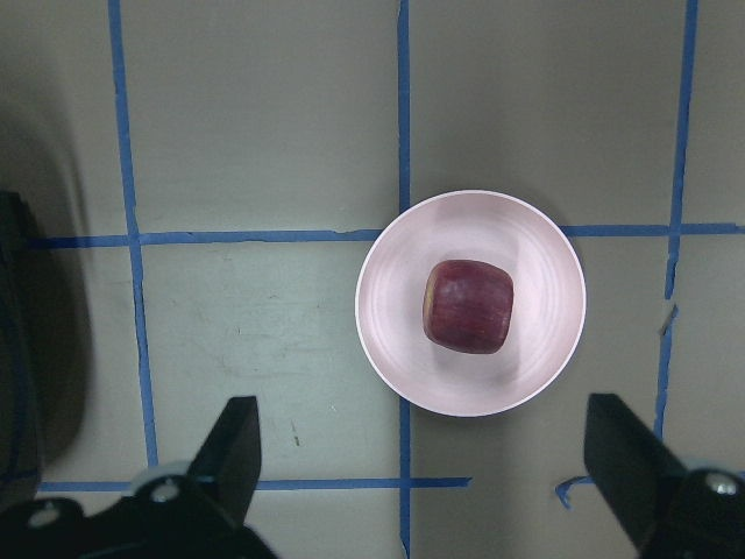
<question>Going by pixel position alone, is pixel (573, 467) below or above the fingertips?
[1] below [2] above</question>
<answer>1</answer>
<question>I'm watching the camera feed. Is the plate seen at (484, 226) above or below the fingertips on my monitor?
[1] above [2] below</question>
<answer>1</answer>
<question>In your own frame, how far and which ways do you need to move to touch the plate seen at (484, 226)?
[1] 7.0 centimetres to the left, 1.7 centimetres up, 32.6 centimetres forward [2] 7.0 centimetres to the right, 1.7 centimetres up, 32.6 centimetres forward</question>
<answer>2</answer>
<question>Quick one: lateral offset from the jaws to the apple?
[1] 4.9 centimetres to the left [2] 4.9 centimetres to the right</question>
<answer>2</answer>
